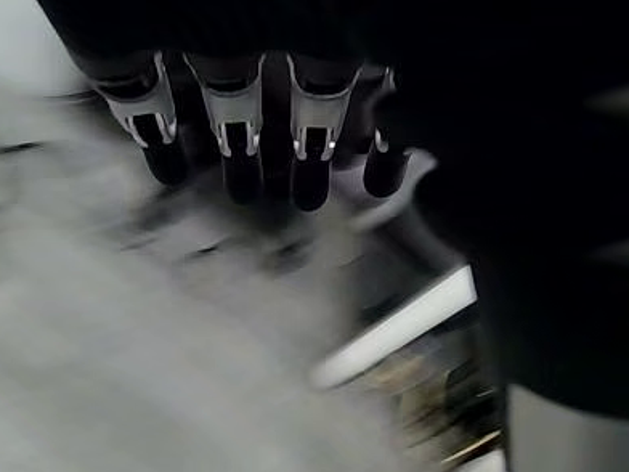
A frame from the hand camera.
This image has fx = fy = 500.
(1) How far does the spot at pixel [530, 424] lie from the point of view of this shot in centimeters?
Solution: About 7.3 centimetres.
(2) How much farther off is the spot at pixel [243, 111] than the spot at pixel [207, 69] in centimeters?
Solution: About 2.8 centimetres.
(3) What's the z-distance of the spot at pixel [482, 289] from the camera in centimeters?
Solution: About 7.2 centimetres.
(4) The spot at pixel [323, 79] and the spot at pixel [307, 150]: which one is nearer to the camera?
Solution: The spot at pixel [323, 79].
(5) Depth estimate for the spot at pixel [151, 159], please. (Unit: centimeters)
Solution: About 16.6 centimetres.
